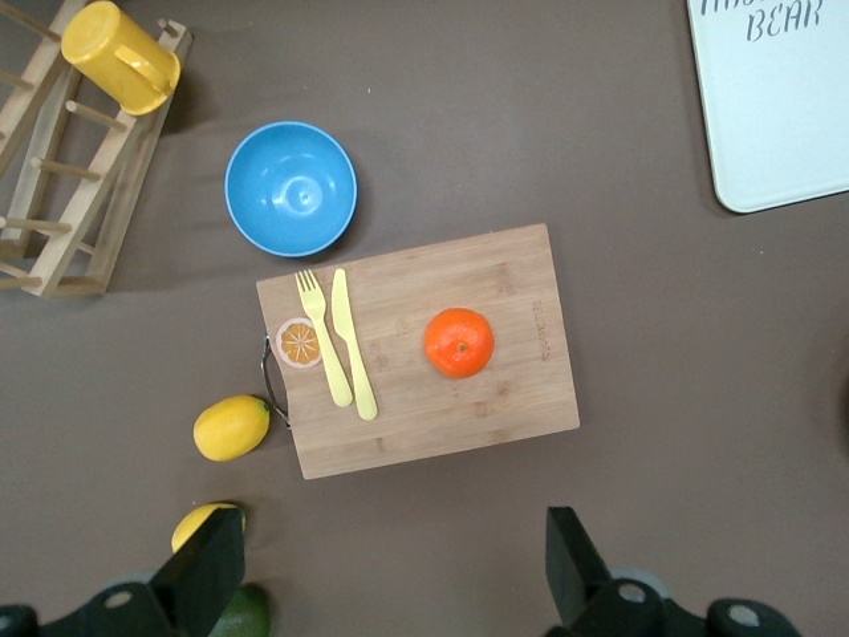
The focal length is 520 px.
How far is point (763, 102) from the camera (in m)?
0.57
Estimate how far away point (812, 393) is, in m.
0.60
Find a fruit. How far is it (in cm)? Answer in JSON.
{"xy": [458, 335], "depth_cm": 52.6}
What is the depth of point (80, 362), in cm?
59.9
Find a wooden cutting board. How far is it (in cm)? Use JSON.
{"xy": [496, 275], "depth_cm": 57.4}
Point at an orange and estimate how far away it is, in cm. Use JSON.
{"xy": [296, 335], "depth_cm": 57.8}
